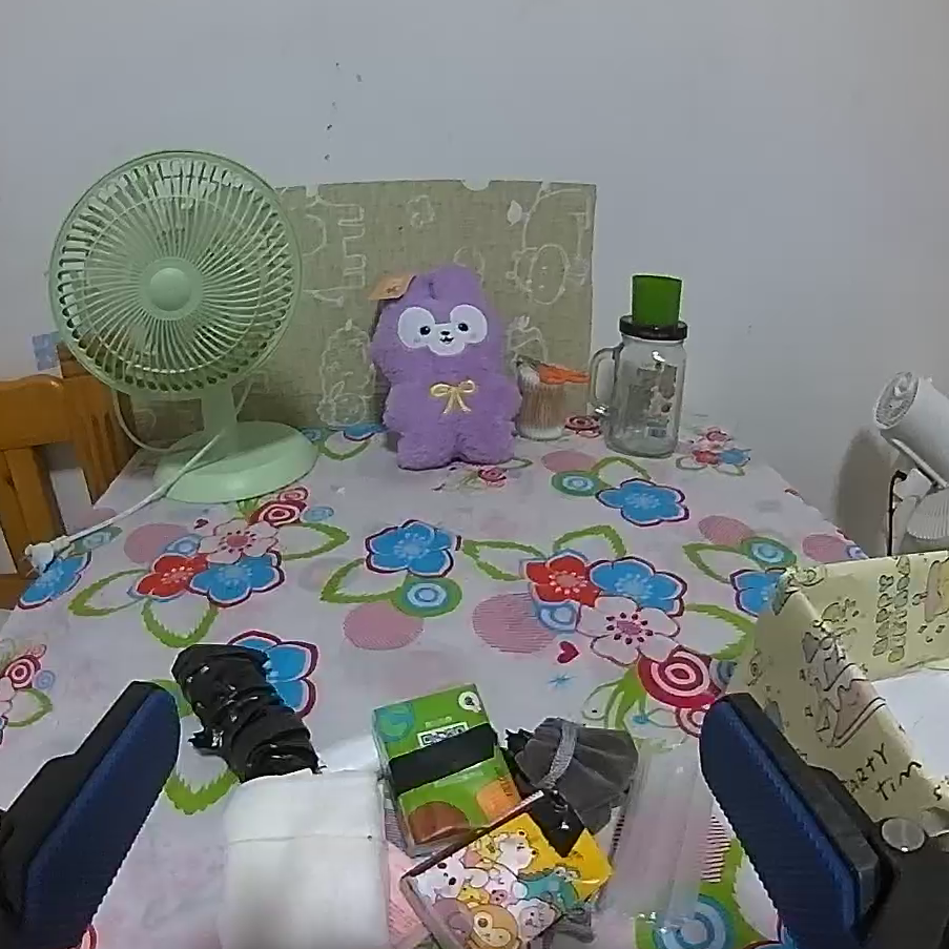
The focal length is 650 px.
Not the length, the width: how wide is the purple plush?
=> Close to 13.7 centimeters.
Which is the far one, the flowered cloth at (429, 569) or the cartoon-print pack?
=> The flowered cloth.
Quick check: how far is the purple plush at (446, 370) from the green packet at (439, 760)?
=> That's roughly 43.3 centimeters.
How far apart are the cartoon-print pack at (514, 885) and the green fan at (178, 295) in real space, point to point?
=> Looks like 46.2 centimeters.
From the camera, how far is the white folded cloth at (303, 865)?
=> The white folded cloth at (303, 865) sits about 23.3 centimeters away.
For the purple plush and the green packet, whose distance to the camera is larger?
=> The purple plush, I'd say.
